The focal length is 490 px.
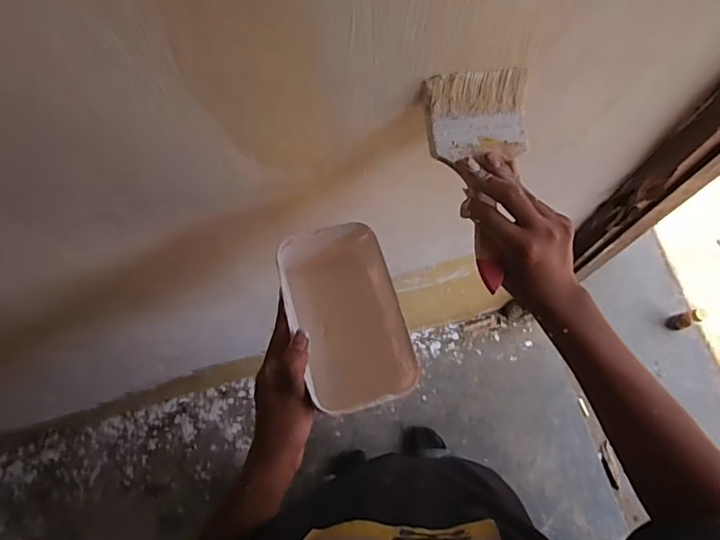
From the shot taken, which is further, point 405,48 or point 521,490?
point 521,490

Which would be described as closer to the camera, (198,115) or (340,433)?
(198,115)

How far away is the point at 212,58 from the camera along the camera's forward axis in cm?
34.4

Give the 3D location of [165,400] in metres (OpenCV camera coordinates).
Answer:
(-0.604, 0.404, 1.514)

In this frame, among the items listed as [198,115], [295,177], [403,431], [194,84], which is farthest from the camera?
[403,431]

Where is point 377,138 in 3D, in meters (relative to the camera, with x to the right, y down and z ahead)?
(0.018, -0.132, 0.489)

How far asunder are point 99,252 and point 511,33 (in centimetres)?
45.2

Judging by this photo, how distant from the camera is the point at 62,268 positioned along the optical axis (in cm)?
51.3

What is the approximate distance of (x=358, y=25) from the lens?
0.35m

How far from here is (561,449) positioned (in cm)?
143.5

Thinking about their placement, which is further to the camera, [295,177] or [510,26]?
[295,177]

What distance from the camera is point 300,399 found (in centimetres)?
44.5

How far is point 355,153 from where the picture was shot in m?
0.51

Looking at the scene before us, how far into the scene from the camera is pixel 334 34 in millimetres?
350

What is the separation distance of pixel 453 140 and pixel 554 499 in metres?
1.34

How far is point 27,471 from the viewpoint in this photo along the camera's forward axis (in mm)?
1471

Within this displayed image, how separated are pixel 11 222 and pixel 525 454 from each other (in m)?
1.44

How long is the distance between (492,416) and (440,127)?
1249mm

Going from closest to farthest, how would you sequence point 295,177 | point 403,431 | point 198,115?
point 198,115 → point 295,177 → point 403,431

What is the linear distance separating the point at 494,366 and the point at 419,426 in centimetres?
30.0

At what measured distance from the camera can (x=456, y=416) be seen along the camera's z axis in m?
1.51

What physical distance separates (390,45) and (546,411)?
135.7 cm

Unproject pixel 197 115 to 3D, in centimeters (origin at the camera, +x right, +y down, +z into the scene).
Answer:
(-13.4, -12.7, 40.3)
